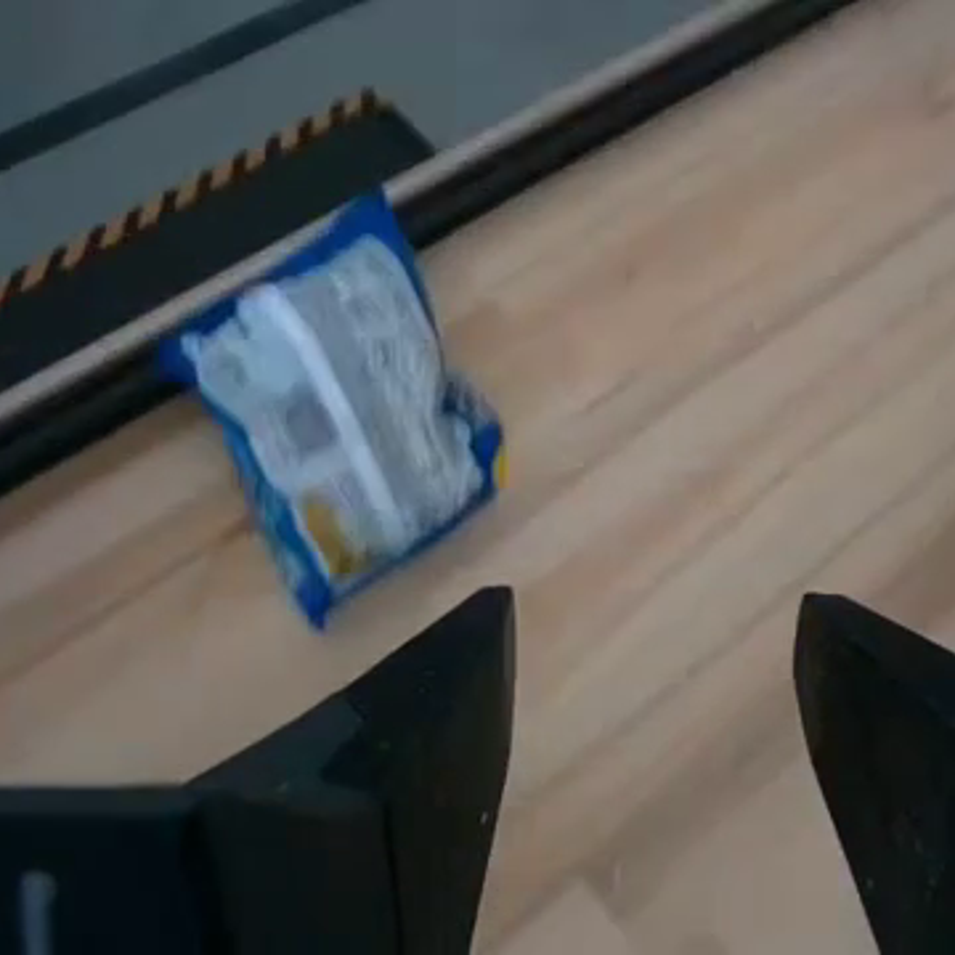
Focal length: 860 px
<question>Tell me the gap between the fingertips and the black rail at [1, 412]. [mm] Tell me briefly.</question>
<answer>About 327 mm.</answer>
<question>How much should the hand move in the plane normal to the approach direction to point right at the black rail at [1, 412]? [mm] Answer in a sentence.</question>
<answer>Go 238 mm to the left and 31 mm down.</answer>
